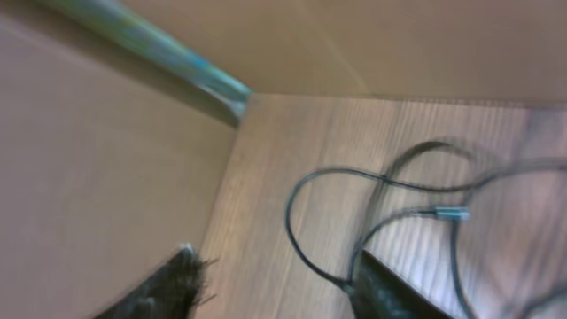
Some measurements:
Report the depth value at the spot at pixel (351, 40). 0.252 m
checking depth order, the spot at pixel (70, 78) or the spot at pixel (119, 291) nearer the camera? the spot at pixel (70, 78)
So how far away from us is the spot at pixel (195, 35) in this picture? 0.333 m
Under 0.2 m from the camera, the spot at pixel (235, 143)? Answer yes or no. no
So how far is the spot at pixel (351, 40) from the spot at pixel (119, 291)? 0.420 m
What distance is there between the spot at pixel (70, 78) and the spot at pixel (235, 143)? 0.252 m
Estimate how far from the lens the spot at pixel (54, 30) is. 0.285 m
